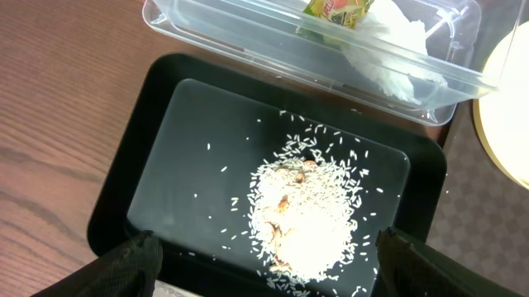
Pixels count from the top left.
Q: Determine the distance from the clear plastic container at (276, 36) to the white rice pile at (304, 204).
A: Around 15.2 cm.
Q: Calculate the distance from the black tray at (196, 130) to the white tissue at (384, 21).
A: Around 20.7 cm.
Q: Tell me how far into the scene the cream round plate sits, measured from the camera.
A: Around 26.2 cm.
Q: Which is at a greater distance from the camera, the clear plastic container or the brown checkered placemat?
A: The brown checkered placemat.
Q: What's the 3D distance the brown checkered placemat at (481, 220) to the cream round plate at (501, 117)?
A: Around 10.4 cm.
